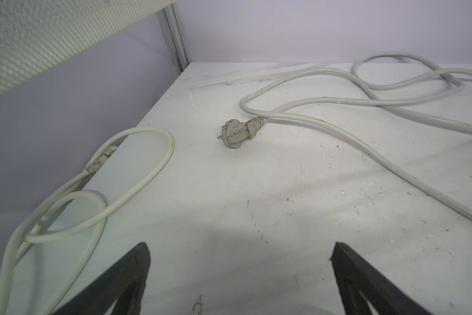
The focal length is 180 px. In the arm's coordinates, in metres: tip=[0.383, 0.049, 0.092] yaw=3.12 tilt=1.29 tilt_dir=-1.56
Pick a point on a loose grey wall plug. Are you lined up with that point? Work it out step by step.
Loose grey wall plug: pixel (238, 132)
Going straight down, the gripper lands at: (251, 291)
Gap right in the image ≈ -0.007 m
Gap up in the image ≈ 0.138 m
Image right, in the arm's axes = (cos(yaw), sin(yaw)) = (cos(3.12), sin(3.12)) = (-1.000, 0.022)
Image up, in the arm's axes = (-sin(yaw), cos(yaw)) = (-0.022, -1.000)
Move = gap right · image right + gap up · image up = -0.007 · (-1.000, 0.022) + 0.138 · (-0.022, -1.000) = (0.004, -0.138) m
New position = tip + move = (0.383, 0.049) + (0.004, -0.138) = (0.387, -0.089) m
Length of the move = √(0.004² + (-0.138)²) = 0.138 m
Lined up (within 0.02 m)? 0.138 ≥ 0.02, so no
